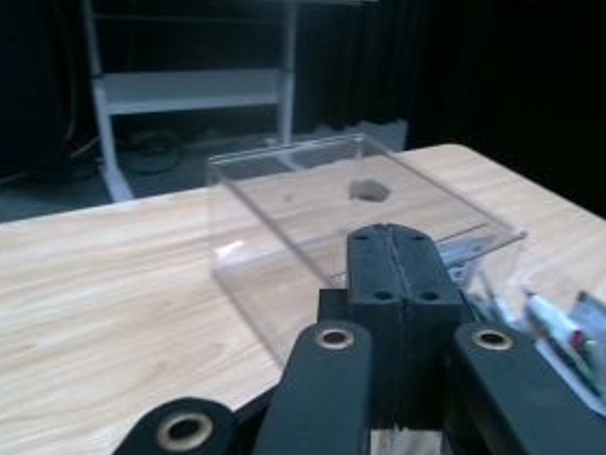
The range from the camera to point x=525, y=268 is 0.315 m.
Of point x=205, y=126 and point x=283, y=57, the lower depth value goes to point x=283, y=57.
When point x=240, y=318 and point x=473, y=341 are compared by distance to the camera, the closer is point x=473, y=341.
Straight-line distance, point x=205, y=126 to point x=240, y=318: 1.940 m.
